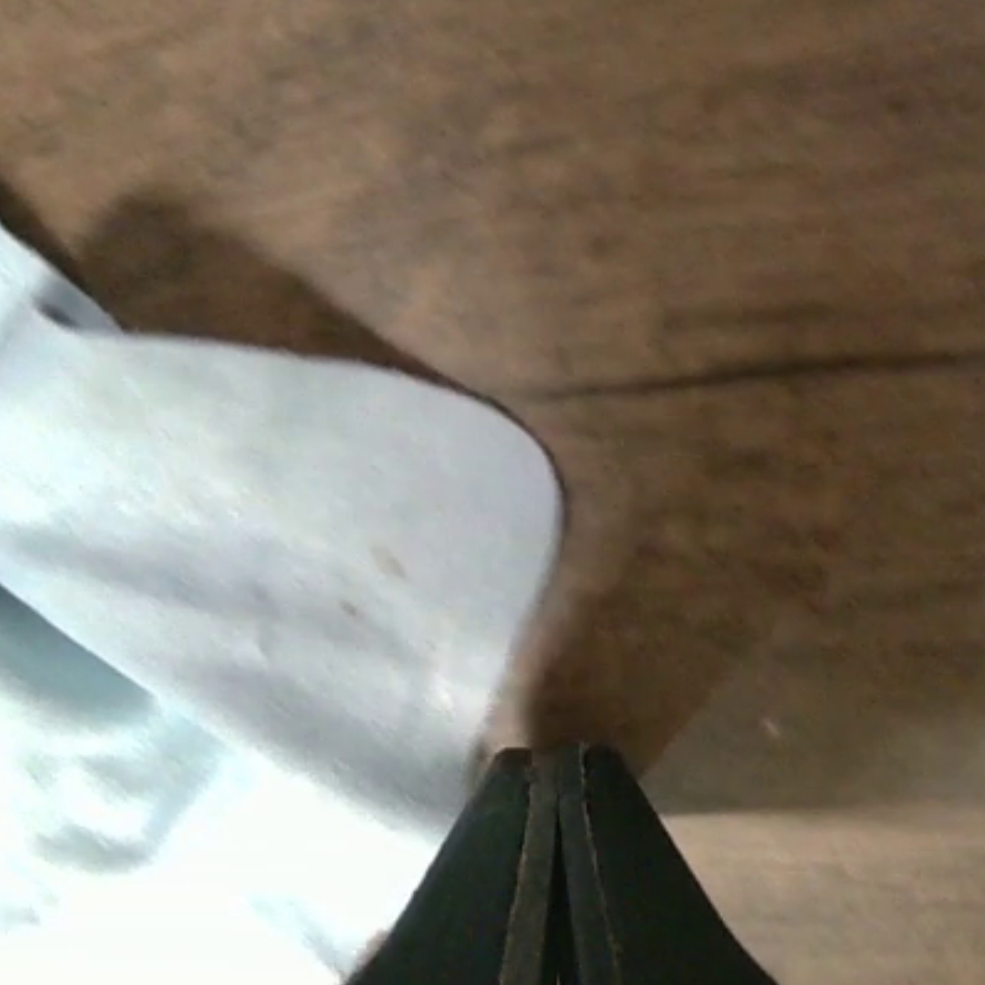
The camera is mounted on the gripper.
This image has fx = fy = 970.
Is the cloth seen at column 139, row 622 on the gripper's right or left side?
Answer: left
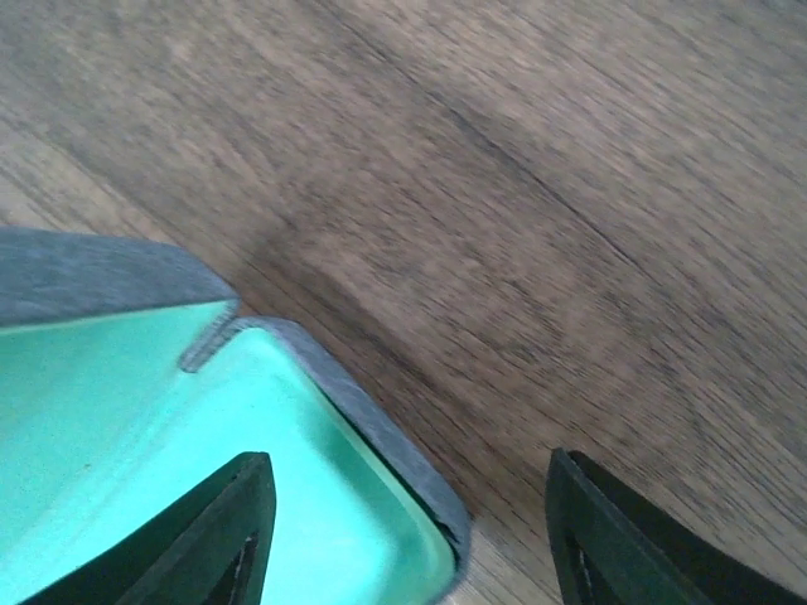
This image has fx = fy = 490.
Is the teal case seen at column 359, row 497 on the gripper's right or left side?
Answer: left
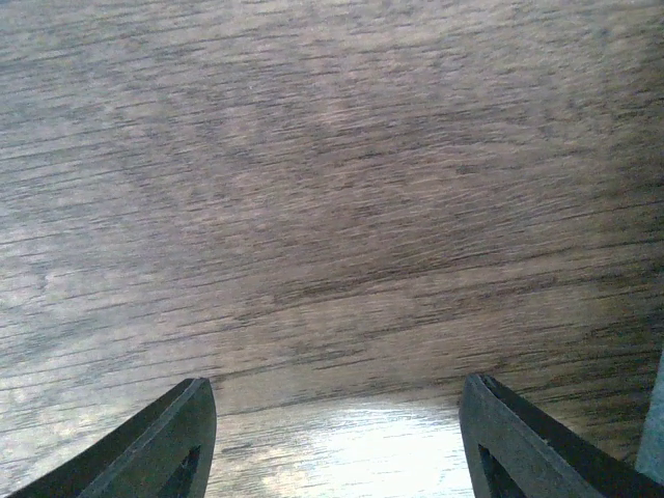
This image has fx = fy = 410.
Is the soft light-blue cloth seen at column 646, row 451 on the gripper's right or left side?
Answer: right
